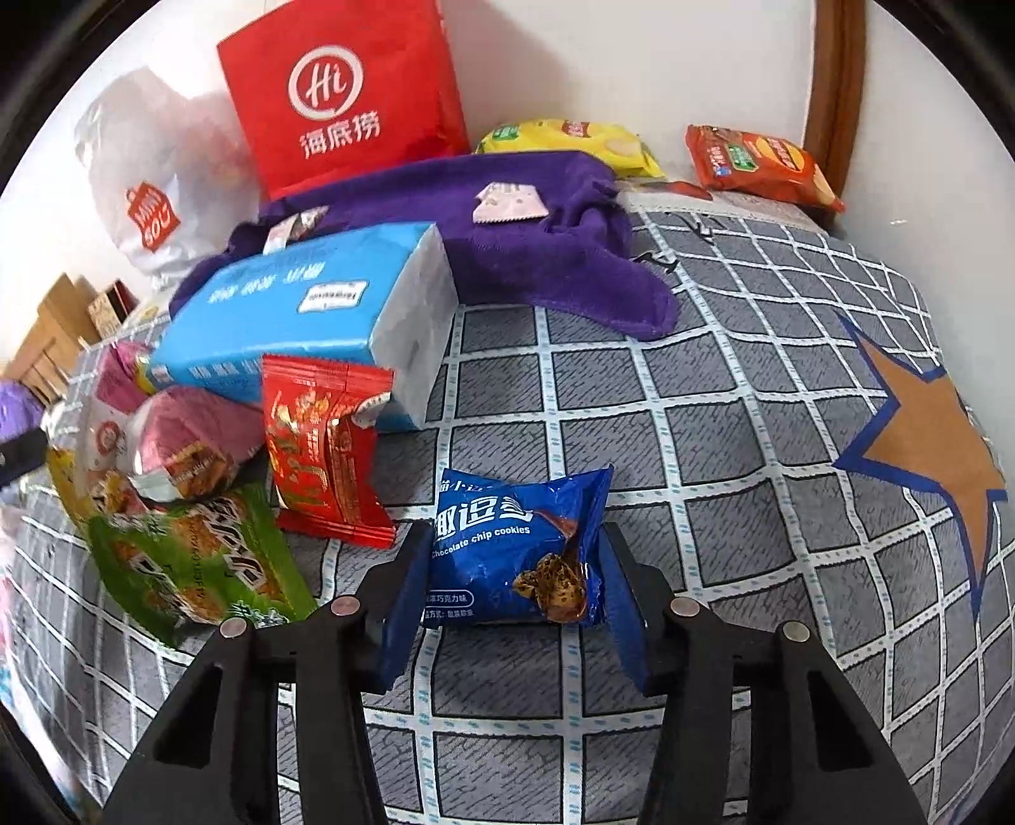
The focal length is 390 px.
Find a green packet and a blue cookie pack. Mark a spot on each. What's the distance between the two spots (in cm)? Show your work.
Green packet: pixel (213, 560), depth ≈ 9.4 cm
Blue cookie pack: pixel (512, 548), depth ≈ 10.5 cm
Offset across the image ≈ 9.8 cm
Depth offset = 10.5 - 9.4 = 1.1 cm
Straight-line distance = sqrt(offset across the image^2 + depth offset^2) = sqrt(9.8^2 + 1.1^2) = 9.9 cm
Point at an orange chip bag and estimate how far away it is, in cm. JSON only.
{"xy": [769, 167], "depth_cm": 28.7}
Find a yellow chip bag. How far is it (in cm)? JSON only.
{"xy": [608, 141], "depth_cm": 30.8}
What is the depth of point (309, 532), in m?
0.134
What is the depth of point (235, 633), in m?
0.060
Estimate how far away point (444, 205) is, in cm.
29.1
